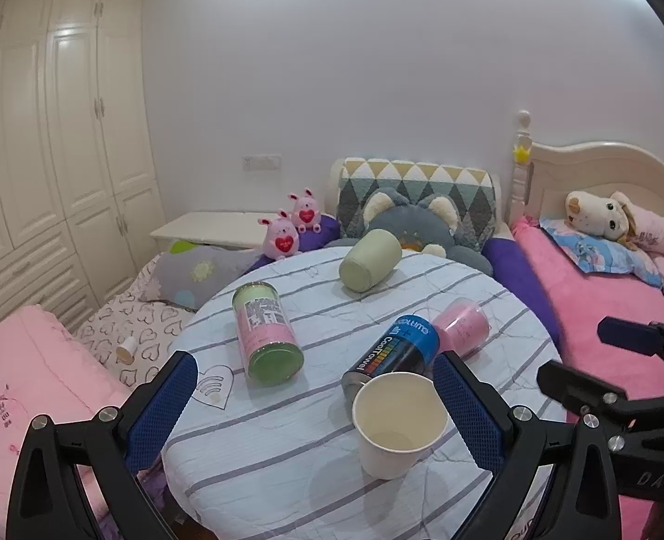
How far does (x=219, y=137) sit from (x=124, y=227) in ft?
2.860

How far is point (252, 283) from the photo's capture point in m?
0.372

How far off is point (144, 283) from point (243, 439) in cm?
134.3

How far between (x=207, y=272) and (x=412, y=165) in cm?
96.2

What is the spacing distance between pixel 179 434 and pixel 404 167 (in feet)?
3.806

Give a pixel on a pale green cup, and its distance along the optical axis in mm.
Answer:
(369, 266), 433 mm

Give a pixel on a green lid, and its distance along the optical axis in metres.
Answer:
(276,364), 0.285 metres

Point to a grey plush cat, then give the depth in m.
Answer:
(417, 226), 0.956 m

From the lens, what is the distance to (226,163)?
1.475m

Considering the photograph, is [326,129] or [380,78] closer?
[380,78]

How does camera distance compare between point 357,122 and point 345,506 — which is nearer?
point 345,506

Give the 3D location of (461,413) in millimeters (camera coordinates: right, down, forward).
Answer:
(45, 49, 82)

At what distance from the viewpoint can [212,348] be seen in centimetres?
34.4

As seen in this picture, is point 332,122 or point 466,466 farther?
point 332,122

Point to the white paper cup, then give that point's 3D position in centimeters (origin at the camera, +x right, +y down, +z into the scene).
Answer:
[397,425], at (6.0, 13.8, 22.4)

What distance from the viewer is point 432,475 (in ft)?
0.639

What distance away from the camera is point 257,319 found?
305 millimetres

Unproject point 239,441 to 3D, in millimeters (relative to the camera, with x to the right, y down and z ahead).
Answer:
(-88, 167, 231)

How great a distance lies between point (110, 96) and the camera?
1.124m

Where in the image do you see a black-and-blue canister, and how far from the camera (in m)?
(391, 352), 0.264 m

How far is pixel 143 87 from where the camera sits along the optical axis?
133.7cm

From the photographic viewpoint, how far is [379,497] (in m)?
0.183

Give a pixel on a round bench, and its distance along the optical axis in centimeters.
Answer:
(282,467), 21.0 centimeters
